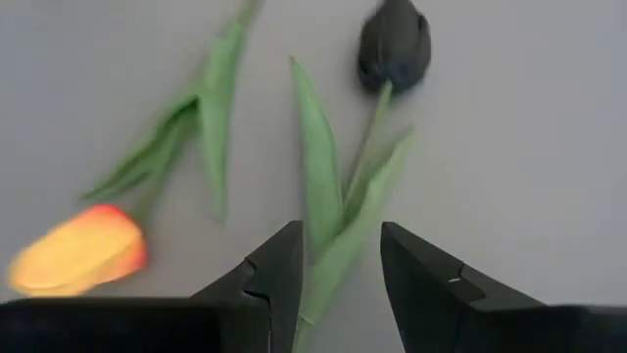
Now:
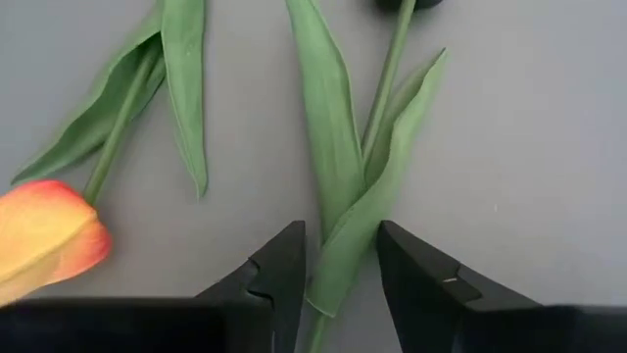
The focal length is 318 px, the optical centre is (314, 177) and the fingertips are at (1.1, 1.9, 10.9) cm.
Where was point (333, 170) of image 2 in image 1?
[320, 215]
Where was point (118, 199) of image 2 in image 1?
[159, 220]
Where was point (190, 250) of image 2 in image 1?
[211, 262]
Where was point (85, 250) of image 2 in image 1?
[131, 258]
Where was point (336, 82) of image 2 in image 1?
[326, 150]
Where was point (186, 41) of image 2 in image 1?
[217, 104]
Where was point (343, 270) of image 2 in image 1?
[326, 288]
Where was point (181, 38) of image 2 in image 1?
[215, 102]
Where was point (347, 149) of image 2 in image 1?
[331, 200]
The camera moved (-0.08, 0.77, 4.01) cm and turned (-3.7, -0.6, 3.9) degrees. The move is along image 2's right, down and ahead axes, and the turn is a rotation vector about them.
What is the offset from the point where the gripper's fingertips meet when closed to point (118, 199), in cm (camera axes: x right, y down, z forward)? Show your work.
Match in image 1: (159, 220)
Lens distortion: small
With the camera's turn undone = (159, 220) rotated by (3.7, 0.6, -3.9) degrees = (167, 209)
Parallax in x = 167 - 118 = 49 px
Pixels from centre = 167 - 314 = -147 px
Depth = (focal length * move right - pixels from centre * move ahead) / parallax = (318 * (-0.08) - (-147) * 4.01) / 49 = (-25.44 - (-589.47)) / 49 = 564.03 / 49 = 11.5 cm
Right of the camera = (x - centre x) * depth / focal length = (118 - 314) * 11.5 / 318 = -7.1 cm
Down from the camera = (y - centre y) * depth / focal length = (199 - 177) * 11.5 / 318 = 0.8 cm
Offset = (right, down, depth) - fingertips = (-7.1, 0.8, 11.5) - (1.1, 1.9, 10.9) = (-8.2, -1.1, 0.6) cm
Would closing now pinch that exact spot? no
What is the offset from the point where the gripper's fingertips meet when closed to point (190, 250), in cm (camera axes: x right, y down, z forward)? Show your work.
Match in image 1: (211, 262)
Lens distortion: small
With the camera's turn undone = (211, 262) rotated by (3.7, 0.6, -3.9) degrees = (221, 247)
Parallax in x = 221 - 190 = 31 px
Pixels from centre = 221 - 314 = -93 px
Depth = (focal length * move right - pixels from centre * move ahead) / parallax = (318 * (-0.08) - (-93) * 4.01) / 31 = (-25.44 - (-372.93)) / 31 = 347.49 / 31 = 11.2 cm
Right of the camera = (x - centre x) * depth / focal length = (190 - 314) * 11.2 / 318 = -4.4 cm
Down from the camera = (y - centre y) * depth / focal length = (250 - 177) * 11.2 / 318 = 2.6 cm
Offset = (right, down, depth) - fingertips = (-4.4, 2.6, 11.2) - (1.1, 1.9, 10.9) = (-5.5, 0.7, 0.3) cm
Would closing now pinch that exact spot? no
